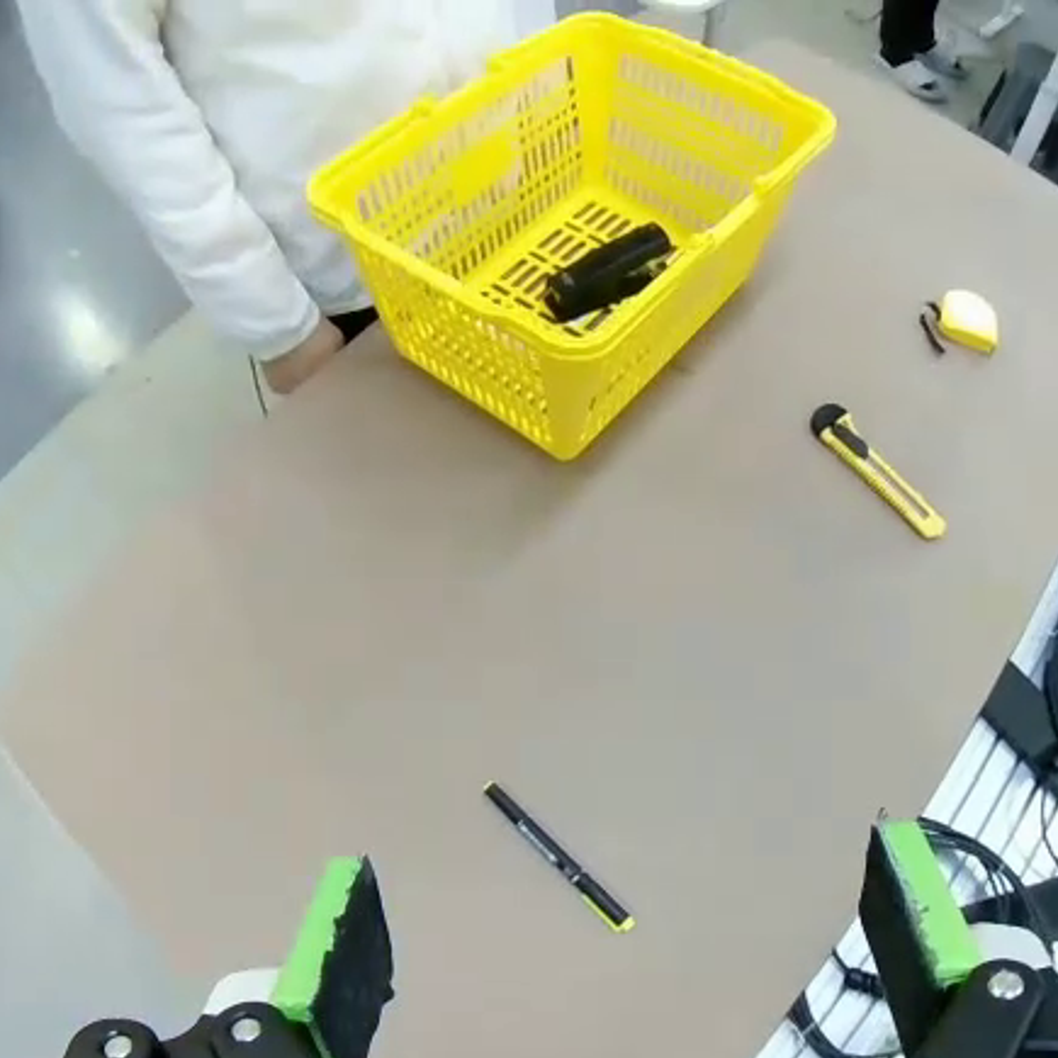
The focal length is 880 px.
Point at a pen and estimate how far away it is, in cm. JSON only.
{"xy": [560, 857], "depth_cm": 55.7}
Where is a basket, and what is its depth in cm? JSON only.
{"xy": [572, 220], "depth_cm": 79.1}
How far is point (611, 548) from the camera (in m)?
0.657
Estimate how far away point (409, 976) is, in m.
0.529
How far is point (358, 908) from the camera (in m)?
0.134
